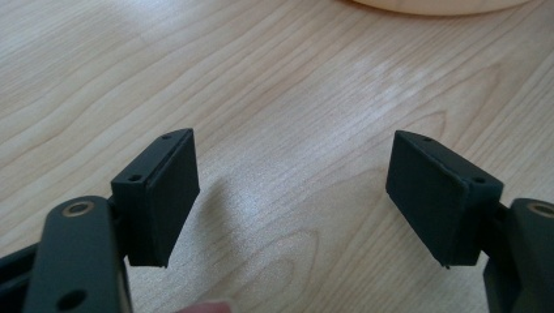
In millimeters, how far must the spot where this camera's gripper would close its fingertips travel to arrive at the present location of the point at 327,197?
25

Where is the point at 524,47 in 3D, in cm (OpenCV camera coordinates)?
(11.9, -5.2, 13.5)

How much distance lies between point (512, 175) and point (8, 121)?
225mm

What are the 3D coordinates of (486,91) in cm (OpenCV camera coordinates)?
(9.4, -2.9, 12.6)

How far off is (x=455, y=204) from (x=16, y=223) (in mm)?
156

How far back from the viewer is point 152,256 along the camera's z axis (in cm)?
7.5

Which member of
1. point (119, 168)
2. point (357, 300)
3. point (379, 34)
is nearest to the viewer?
point (357, 300)

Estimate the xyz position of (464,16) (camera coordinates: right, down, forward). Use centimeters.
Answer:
(9.7, -7.3, 14.6)

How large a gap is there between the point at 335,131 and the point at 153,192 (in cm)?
7.8

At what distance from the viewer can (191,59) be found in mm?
146

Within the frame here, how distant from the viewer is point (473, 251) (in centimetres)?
6.7

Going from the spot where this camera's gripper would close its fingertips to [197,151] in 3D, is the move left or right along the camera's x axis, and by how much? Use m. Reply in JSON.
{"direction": "left", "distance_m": 0.039}

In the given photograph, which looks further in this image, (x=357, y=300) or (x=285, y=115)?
(x=285, y=115)

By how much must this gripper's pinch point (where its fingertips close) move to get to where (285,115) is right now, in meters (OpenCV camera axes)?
(-0.001, -0.014, 0.020)

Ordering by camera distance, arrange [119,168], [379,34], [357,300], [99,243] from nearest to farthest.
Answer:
1. [99,243]
2. [357,300]
3. [119,168]
4. [379,34]

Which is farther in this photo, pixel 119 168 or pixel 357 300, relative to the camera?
pixel 119 168

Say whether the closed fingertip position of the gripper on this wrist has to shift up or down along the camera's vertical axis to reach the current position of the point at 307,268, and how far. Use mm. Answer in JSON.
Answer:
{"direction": "down", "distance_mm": 44}

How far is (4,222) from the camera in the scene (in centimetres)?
11.5

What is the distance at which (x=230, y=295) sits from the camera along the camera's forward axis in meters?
0.098

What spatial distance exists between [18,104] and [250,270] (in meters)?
0.143

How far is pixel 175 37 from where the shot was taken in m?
0.154

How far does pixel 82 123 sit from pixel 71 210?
8.0 cm

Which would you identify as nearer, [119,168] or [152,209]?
[152,209]

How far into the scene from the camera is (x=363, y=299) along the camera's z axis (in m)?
0.095

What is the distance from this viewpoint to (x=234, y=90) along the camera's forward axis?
5.34 inches

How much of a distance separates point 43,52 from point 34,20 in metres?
0.031

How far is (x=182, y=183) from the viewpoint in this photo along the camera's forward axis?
0.091 meters
